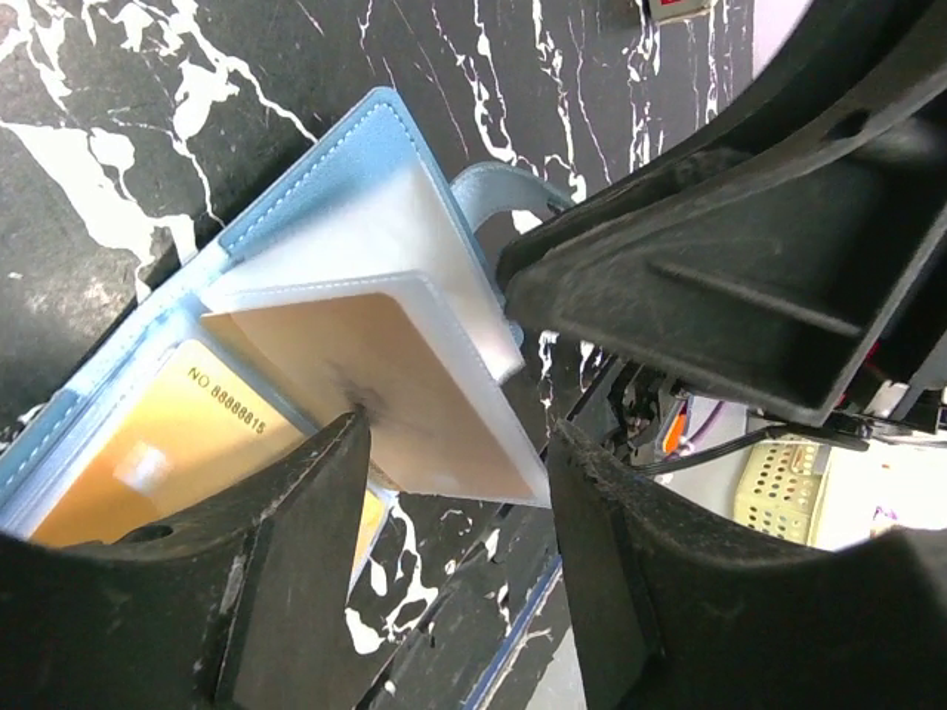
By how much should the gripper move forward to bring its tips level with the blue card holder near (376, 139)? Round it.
2 in along the approach axis.
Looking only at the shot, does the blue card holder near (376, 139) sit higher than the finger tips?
Yes.
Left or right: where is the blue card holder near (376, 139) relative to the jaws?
Going by the photo, left.
